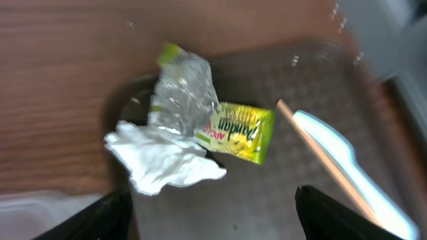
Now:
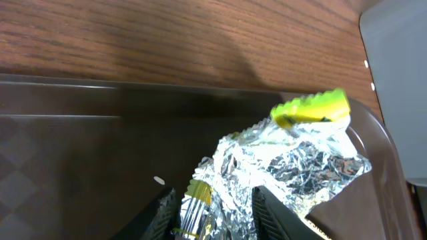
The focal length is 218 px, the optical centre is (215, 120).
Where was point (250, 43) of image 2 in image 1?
[244, 27]
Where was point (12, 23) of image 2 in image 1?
[138, 56]
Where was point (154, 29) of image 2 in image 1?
[192, 38]
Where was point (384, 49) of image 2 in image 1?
out of view
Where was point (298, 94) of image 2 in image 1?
[279, 46]
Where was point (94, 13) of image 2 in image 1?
[165, 40]
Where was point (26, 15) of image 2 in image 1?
[142, 51]
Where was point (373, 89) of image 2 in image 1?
[342, 26]
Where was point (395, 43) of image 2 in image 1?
out of view
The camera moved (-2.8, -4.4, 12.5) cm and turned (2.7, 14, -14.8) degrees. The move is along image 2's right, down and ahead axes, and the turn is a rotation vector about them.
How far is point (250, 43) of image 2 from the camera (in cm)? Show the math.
Same point in image 1: (244, 27)
Lens distortion: small
Corrected for the turn = (244, 27) rotated by (-2.7, -14, 14.8) degrees = (212, 43)
Shift in x = 212 - 250 = -38 px
Pixels from centre = 212 - 215 = -3 px
Depth = (focal length * move right - pixels from centre * move ahead) / shift = (218 * (-2.8) - (-3) * 12.5) / (-38) = (-610.4 - (-37.5)) / (-38) = -572.9 / (-38) = 15.1 cm
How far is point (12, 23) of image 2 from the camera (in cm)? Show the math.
Same point in image 1: (138, 56)
Lens distortion: small
Corrected for the turn = (138, 56) rotated by (-2.7, -14, 14.8) degrees = (94, 34)
Shift in x = 94 - 12 = 82 px
Pixels from centre = 94 - 215 = -121 px
Depth = (focal length * move right - pixels from centre * move ahead) / shift = (218 * (-2.8) - (-121) * 12.5) / 82 = (-610.4 - (-1512.5)) / 82 = 902.1 / 82 = 11.0 cm
